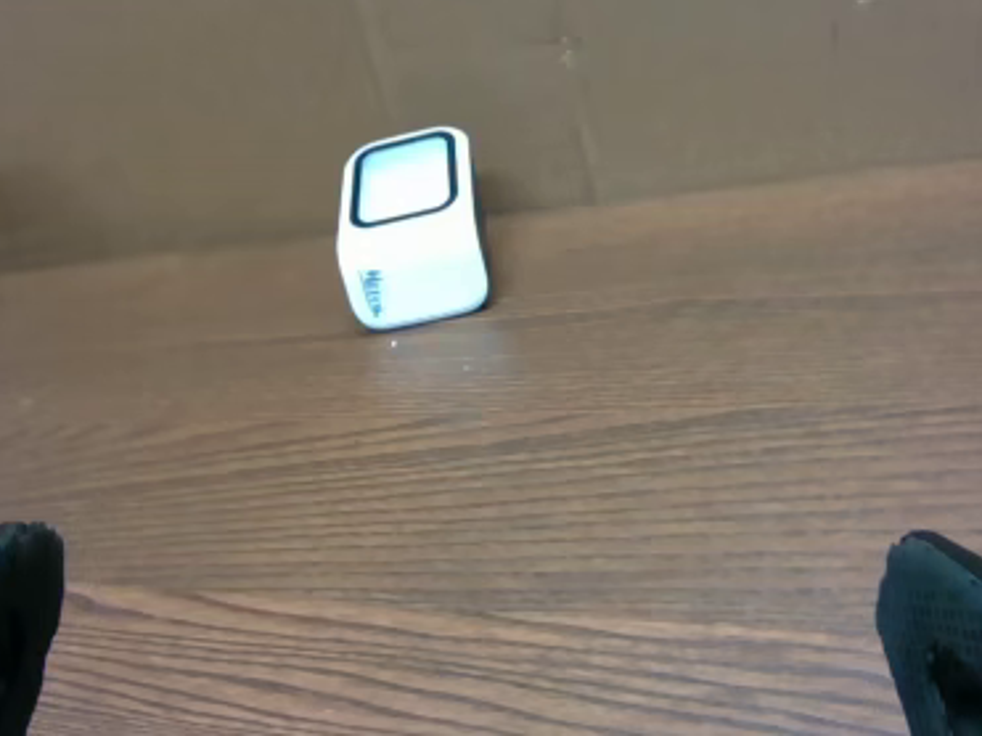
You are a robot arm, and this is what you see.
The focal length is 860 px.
In the direction the gripper is pointing, how far off is the small white boxy scanner at (x=408, y=244) (centimeters)?

41.3 centimeters

What direction, left or right, puts the gripper in line with the small white boxy scanner at (x=408, y=244)?

left

